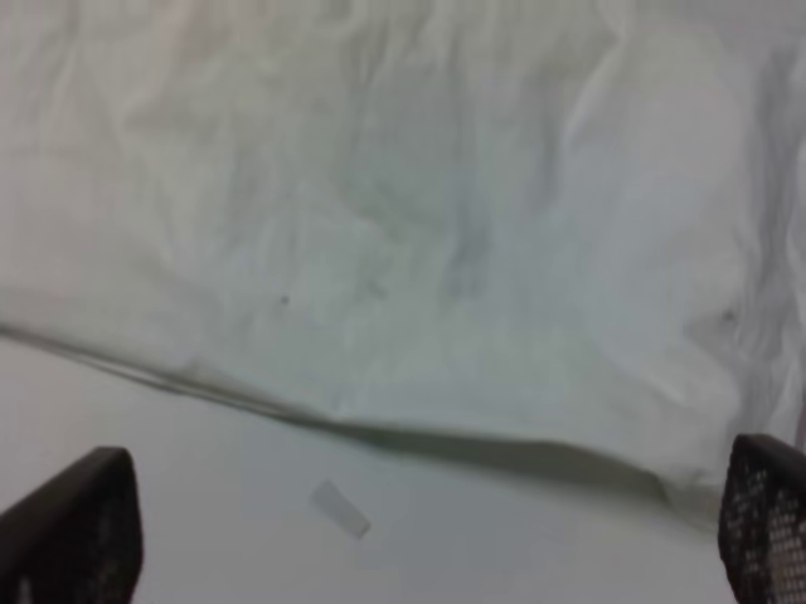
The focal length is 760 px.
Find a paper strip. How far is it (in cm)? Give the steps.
Location: (340, 508)
Edge pixels: (317, 487), (364, 534)
Size in pixels = √((364 - 317)² + (534 - 487)²) = 66 px
Actual size ≈ 3.1 cm
Depth = focal length × actual size / size in pixels = 760 × 3.1 / 66 = 35.7 cm
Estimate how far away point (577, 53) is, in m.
0.404
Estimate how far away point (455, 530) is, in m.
0.354
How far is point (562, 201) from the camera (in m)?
0.382
